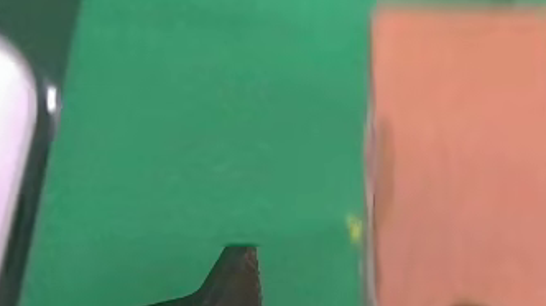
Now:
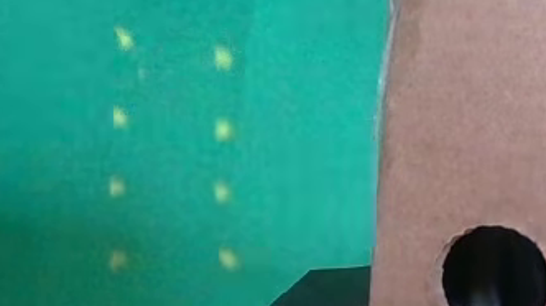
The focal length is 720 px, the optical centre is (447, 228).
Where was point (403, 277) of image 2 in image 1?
moved
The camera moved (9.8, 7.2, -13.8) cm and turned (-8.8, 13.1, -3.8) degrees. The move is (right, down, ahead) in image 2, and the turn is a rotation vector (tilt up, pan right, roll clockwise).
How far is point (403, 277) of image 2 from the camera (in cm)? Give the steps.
Match in image 1: it moved, so can't triangulate
Depth ≈ 12.0 cm
